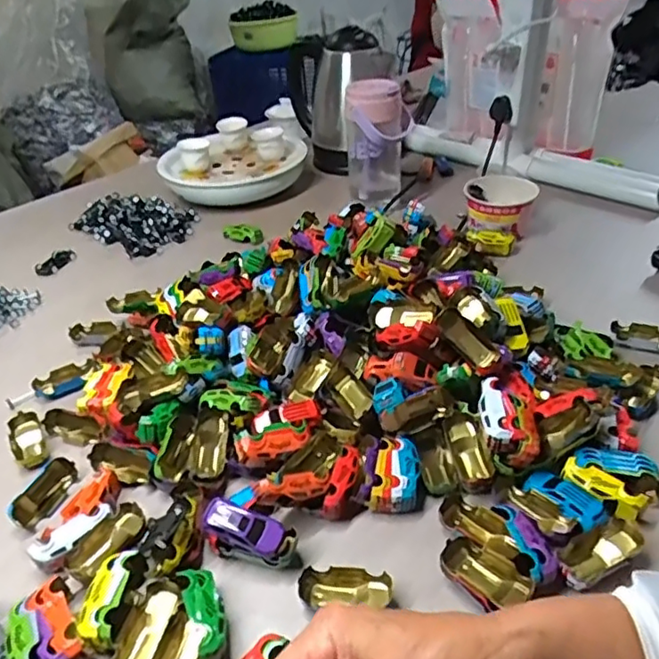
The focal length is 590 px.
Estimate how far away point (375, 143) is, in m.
0.830
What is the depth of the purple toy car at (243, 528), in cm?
43.9
